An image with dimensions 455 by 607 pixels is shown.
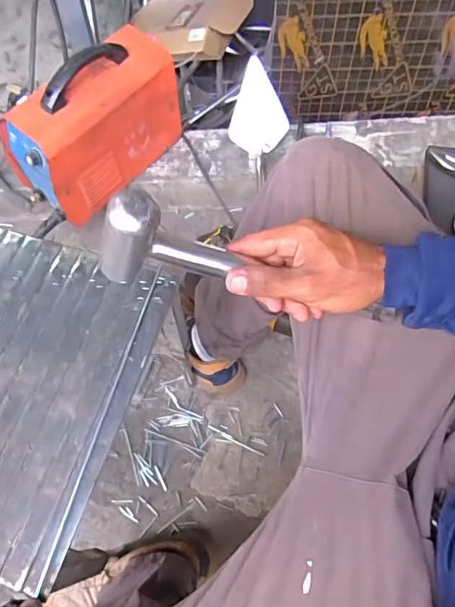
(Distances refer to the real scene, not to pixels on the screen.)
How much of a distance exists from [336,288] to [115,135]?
658 millimetres

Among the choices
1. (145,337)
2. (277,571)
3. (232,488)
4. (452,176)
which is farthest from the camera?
(232,488)

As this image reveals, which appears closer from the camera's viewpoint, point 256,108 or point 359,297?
point 359,297

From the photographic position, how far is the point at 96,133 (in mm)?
805

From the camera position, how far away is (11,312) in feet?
1.62

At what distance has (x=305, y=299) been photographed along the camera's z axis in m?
0.36

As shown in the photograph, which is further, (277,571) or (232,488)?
(232,488)

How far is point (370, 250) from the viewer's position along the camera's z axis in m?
0.36

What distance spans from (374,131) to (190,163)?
1.375 feet

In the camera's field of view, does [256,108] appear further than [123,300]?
Yes

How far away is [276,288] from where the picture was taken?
35.5 centimetres

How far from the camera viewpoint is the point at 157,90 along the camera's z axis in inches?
33.91

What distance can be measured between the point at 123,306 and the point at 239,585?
0.30 m

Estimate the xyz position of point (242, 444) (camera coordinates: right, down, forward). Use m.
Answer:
(0.024, 0.263, 0.804)

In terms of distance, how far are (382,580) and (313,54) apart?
1022mm

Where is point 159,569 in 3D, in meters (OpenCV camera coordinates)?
(-0.090, 0.348, 0.551)

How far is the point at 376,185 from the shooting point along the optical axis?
483 mm

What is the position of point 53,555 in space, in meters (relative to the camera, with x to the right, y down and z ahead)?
(-0.160, 0.230, 0.381)

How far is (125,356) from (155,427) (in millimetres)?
396

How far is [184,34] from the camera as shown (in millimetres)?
1302

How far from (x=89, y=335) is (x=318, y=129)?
77.8cm

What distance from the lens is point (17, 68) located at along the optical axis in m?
1.79

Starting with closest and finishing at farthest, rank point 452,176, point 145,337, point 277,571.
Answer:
1. point 277,571
2. point 145,337
3. point 452,176
